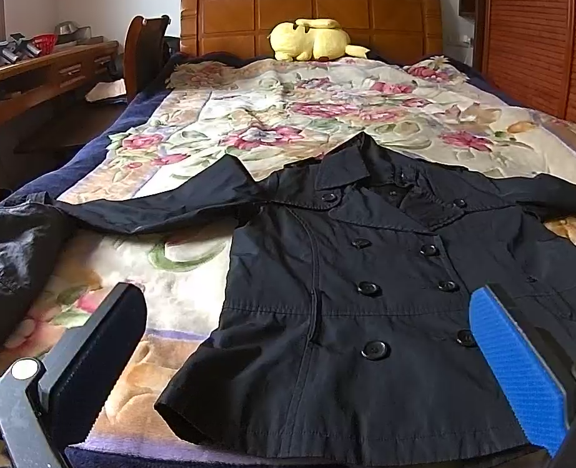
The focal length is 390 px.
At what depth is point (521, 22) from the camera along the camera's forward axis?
47.88 inches

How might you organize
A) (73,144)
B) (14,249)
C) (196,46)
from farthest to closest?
(196,46), (73,144), (14,249)

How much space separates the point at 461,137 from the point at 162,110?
90.5 cm

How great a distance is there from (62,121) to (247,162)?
3.684 ft

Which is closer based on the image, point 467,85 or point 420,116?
point 420,116

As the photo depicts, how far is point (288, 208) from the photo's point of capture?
576 millimetres

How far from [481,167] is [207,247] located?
580mm

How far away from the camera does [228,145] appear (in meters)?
0.881

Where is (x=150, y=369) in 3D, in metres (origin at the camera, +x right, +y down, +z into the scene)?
(-0.123, 0.125, 0.320)

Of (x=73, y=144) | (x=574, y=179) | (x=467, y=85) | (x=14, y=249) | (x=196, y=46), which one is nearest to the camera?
(x=14, y=249)

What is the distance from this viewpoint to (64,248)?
51.2cm

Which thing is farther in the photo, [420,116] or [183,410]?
[420,116]

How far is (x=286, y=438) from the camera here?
244 millimetres

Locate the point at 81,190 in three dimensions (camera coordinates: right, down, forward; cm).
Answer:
(-41.0, -7.5, 68.8)

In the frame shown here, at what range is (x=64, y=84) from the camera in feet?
4.708

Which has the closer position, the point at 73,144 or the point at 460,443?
the point at 460,443

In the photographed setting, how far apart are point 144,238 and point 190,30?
169.7 centimetres

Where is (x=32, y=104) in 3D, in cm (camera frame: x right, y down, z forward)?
(-101.7, -47.1, 122.2)

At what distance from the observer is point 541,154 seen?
2.502 feet

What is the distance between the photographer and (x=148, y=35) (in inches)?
51.69

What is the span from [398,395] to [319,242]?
10.26 inches

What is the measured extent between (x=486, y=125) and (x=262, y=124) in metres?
0.630
